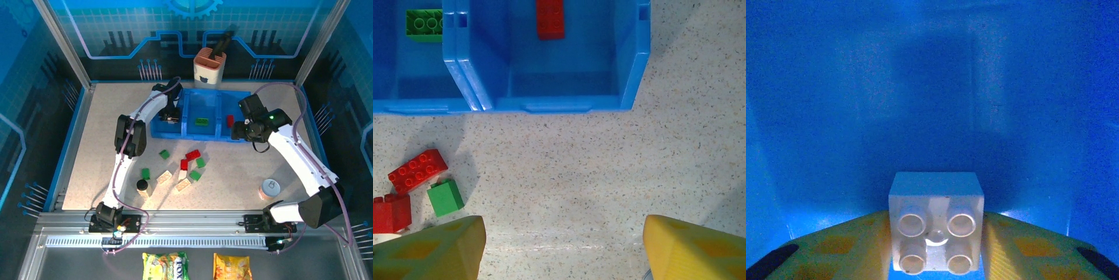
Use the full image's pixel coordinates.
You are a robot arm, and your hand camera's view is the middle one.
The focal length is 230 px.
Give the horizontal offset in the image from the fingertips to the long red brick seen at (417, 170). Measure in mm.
181 mm left or so.
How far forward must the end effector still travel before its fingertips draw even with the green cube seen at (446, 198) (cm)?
About 15.6 cm along the axis.
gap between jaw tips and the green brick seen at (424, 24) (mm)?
The fingertips are 302 mm from the green brick seen at (424, 24).
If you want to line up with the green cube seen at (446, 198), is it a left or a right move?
Should be left.
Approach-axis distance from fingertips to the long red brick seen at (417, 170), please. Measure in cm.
Estimated 16.9 cm.
